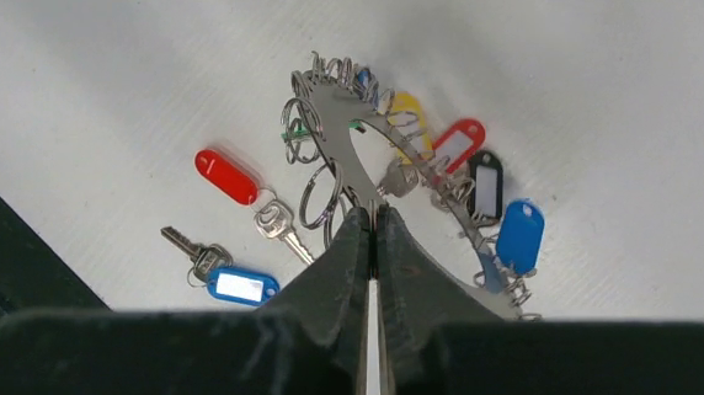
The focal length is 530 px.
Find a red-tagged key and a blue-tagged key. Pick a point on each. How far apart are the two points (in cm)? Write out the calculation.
Red-tagged key: at (216, 167), depth ~ 34.8 cm
Blue-tagged key: at (521, 233), depth ~ 32.9 cm
Gap across the image ~ 19.9 cm
Depth gap = 34.8 - 32.9 = 1.9 cm
Straight-line distance = sqrt(gap across the image**2 + depth gap**2) = sqrt(19.9**2 + 1.9**2) = 20.0 cm
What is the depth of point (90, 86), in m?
0.359
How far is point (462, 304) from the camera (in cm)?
8.1
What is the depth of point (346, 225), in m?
0.127
